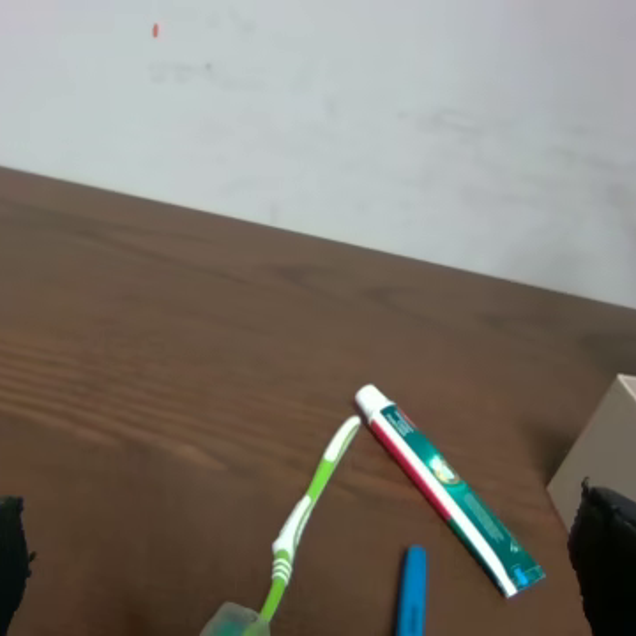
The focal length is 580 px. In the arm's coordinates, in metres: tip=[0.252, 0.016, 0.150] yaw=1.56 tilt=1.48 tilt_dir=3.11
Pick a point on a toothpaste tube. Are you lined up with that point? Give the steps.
Toothpaste tube: at (483, 532)
Where the gripper would land if lowered vertically: below the image
Error right in the image ≈ 0.138 m
Error up in the image ≈ 0.135 m
Image right, in the arm's axes = (cos(yaw), sin(yaw)) = (cos(1.56), sin(1.56)) = (0.011, 1.000)
Image up, in the arm's axes = (-sin(yaw), cos(yaw)) = (-1.000, 0.011)
Move = error right × image right + error up × image up = 0.138 × (0.011, 1.000) + 0.135 × (-1.000, 0.011) = (-0.133, 0.139) m
New position = tip + move = (0.252, 0.016) + (-0.133, 0.139) = (0.119, 0.155) m
Length of the move = √((-0.133)² + 0.139²) = 0.192 m
Lined up (within 0.02 m)? 0.192 ≥ 0.02, so no
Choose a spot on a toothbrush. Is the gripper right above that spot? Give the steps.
Toothbrush: at (287, 545)
Where the gripper would land if lowered vertically: below the image
Error right in the image ≈ 0.034 m
Error up in the image ≈ 0.116 m
Image right, in the arm's axes = (cos(yaw), sin(yaw)) = (cos(1.56), sin(1.56)) = (0.011, 1.000)
Image up, in the arm's axes = (-sin(yaw), cos(yaw)) = (-1.000, 0.011)
Move = error right × image right + error up × image up = 0.034 × (0.011, 1.000) + 0.116 × (-1.000, 0.011) = (-0.116, 0.035) m
New position = tip + move = (0.252, 0.016) + (-0.116, 0.035) = (0.136, 0.051) m
Length of the move = √((-0.116)² + 0.035²) = 0.121 m
Lined up (within 0.02 m)? 0.121 ≥ 0.02, so no
